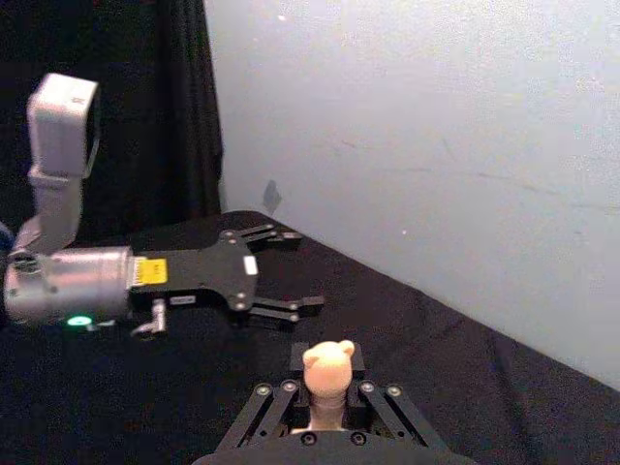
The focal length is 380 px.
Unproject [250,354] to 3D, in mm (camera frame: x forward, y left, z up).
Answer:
(414, 62, -132)

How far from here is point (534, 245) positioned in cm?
40.5

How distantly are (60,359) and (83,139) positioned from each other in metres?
0.309

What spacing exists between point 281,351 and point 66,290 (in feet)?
0.749

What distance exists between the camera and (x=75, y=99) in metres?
0.189

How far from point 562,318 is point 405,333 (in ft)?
0.539

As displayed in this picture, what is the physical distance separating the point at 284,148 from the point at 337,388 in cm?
62.2

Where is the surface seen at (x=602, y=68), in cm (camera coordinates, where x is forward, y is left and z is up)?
(32.8, -25.5, 14.3)

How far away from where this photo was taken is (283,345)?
16.87 inches

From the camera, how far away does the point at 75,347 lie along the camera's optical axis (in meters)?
0.414

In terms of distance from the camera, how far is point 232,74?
79.3cm

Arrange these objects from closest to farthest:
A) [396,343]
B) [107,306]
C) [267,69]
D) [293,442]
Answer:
[293,442]
[107,306]
[396,343]
[267,69]

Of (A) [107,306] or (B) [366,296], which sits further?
(B) [366,296]

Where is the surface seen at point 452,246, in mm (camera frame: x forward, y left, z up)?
(484, -185, -18)

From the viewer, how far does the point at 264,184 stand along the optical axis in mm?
797

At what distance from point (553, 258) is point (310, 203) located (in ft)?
1.309

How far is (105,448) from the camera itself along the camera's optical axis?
0.997 feet

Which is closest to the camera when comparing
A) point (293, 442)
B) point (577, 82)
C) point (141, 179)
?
point (293, 442)

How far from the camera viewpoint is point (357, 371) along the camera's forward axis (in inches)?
5.56

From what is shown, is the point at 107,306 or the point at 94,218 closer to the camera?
the point at 107,306

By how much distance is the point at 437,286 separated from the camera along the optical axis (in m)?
0.517

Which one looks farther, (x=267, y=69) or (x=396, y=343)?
(x=267, y=69)

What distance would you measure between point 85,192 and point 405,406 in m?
0.872
